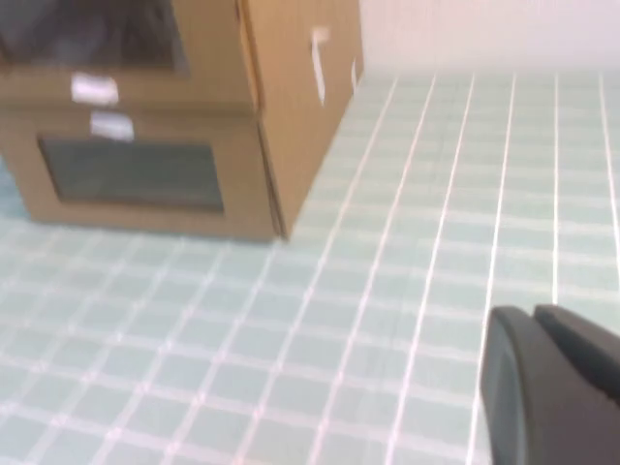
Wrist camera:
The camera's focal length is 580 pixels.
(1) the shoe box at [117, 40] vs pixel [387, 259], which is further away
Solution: Pixel [387, 259].
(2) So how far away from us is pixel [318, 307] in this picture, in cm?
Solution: Approx. 51.0 cm.
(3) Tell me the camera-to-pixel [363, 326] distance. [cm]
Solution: Approx. 48.6 cm.
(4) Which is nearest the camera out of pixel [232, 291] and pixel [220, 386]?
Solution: Pixel [220, 386].
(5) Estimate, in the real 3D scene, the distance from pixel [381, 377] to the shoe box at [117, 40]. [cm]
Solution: Approx. 33.3 cm.
